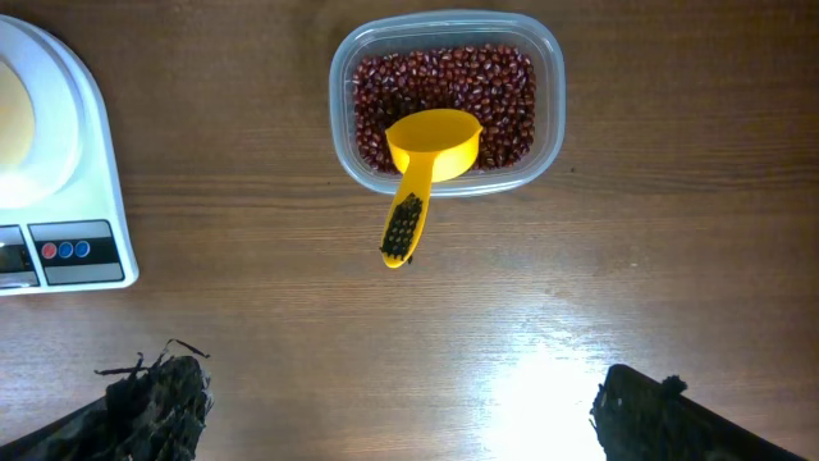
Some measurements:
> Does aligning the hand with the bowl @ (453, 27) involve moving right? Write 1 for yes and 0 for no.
1
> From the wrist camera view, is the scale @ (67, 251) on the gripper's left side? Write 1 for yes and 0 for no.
1
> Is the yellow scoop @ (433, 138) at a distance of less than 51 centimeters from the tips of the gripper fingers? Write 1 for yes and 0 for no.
1
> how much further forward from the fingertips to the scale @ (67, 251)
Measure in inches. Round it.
9 inches
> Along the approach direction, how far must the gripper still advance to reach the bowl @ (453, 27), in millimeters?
238 millimeters
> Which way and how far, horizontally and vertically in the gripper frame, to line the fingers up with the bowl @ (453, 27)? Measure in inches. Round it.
1 inch to the right, then 3 inches up
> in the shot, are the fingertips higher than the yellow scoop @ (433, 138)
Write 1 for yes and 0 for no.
0
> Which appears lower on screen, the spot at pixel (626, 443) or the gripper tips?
the spot at pixel (626, 443)
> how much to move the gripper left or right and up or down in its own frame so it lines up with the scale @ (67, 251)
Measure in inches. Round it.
11 inches to the left, then 4 inches down
